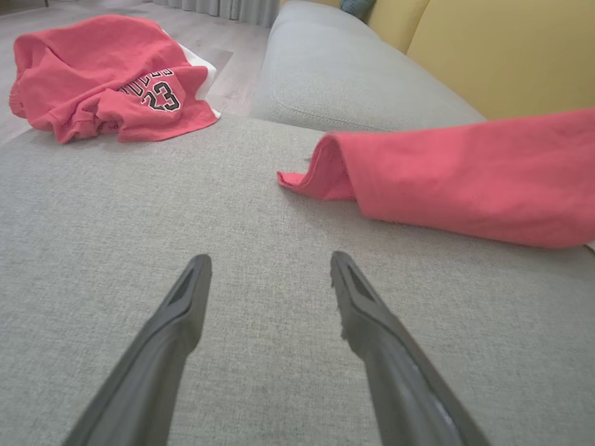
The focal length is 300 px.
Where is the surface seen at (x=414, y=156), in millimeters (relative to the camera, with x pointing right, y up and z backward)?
(88, 50, -241)

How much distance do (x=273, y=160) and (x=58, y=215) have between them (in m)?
0.183

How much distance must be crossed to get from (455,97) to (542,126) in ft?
2.159

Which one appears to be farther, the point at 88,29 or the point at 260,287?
the point at 88,29

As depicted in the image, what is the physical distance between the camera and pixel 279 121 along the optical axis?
0.569m

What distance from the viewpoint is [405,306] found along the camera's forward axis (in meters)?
0.193

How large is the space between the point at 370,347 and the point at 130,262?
0.150 m

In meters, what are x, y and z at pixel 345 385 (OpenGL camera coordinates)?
(0.024, -0.081, -0.149)

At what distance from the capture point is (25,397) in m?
0.112

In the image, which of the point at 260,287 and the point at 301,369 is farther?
the point at 260,287

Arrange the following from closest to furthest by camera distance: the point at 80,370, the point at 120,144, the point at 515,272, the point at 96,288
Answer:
the point at 80,370, the point at 96,288, the point at 515,272, the point at 120,144

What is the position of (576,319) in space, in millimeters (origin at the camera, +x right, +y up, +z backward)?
(196, -68, -219)

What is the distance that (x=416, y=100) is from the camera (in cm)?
66.4

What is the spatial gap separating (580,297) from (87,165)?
40.1 centimetres

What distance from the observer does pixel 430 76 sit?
988 mm

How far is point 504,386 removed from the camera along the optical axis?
16.9 cm

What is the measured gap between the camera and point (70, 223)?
0.184 metres

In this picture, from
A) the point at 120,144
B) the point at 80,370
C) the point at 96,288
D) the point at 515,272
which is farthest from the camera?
the point at 120,144

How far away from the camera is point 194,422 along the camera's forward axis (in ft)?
0.402

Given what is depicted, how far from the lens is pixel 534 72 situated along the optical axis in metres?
0.726

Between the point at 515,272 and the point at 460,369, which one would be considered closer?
the point at 460,369

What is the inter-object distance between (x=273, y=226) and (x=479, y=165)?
17.3cm

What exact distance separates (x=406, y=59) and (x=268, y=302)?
1.215 meters
